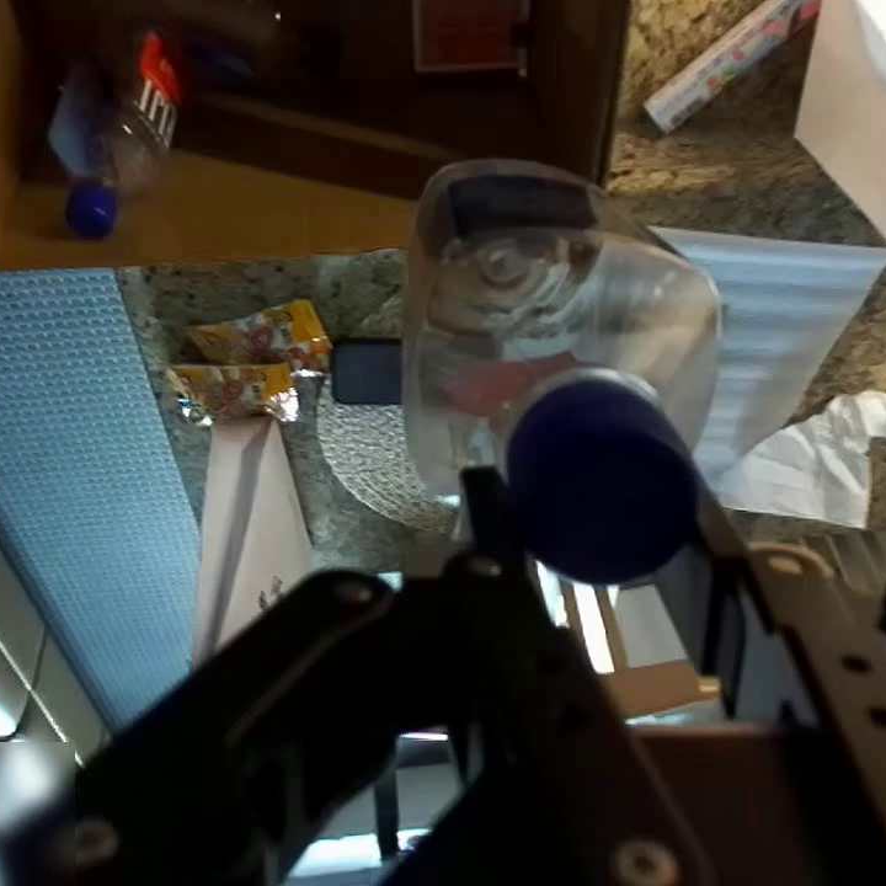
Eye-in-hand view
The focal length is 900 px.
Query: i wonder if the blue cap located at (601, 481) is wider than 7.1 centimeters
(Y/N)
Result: N
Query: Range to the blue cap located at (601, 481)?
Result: 15.0 centimeters
